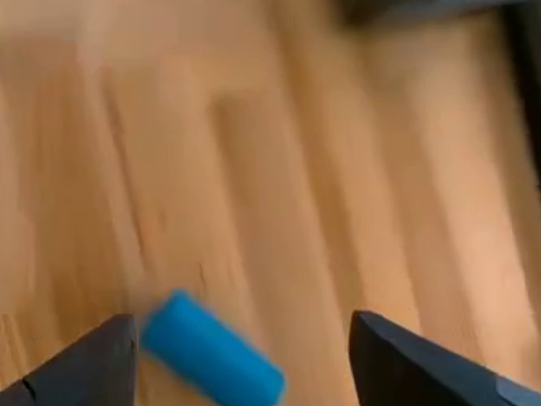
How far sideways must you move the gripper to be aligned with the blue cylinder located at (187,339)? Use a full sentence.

Laterally, the blue cylinder located at (187,339) lies away from the gripper tips by 1.6 centimeters to the left.

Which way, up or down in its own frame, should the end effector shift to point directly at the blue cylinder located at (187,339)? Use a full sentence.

For pointing at the blue cylinder located at (187,339), the required vertical shift in the end effector's frame is down.

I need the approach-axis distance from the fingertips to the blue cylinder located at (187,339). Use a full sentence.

Depth-wise, along the approach, the blue cylinder located at (187,339) lies in front of the fingers by 9.9 centimeters.

